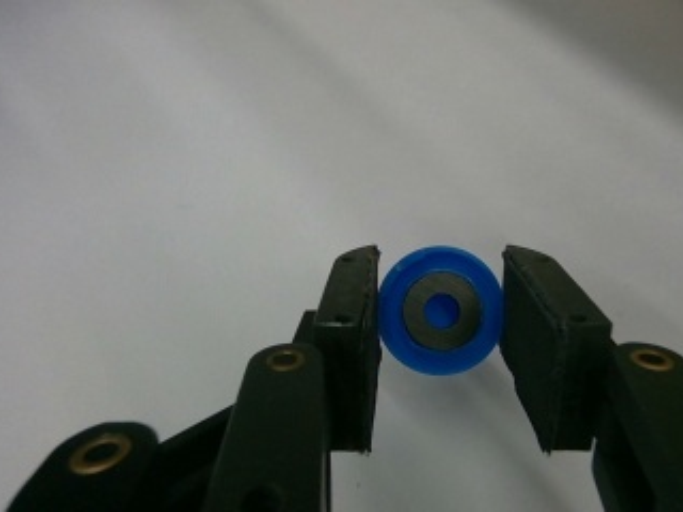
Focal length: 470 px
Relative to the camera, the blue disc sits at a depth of 9 centimetres.
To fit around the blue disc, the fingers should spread 2 centimetres.
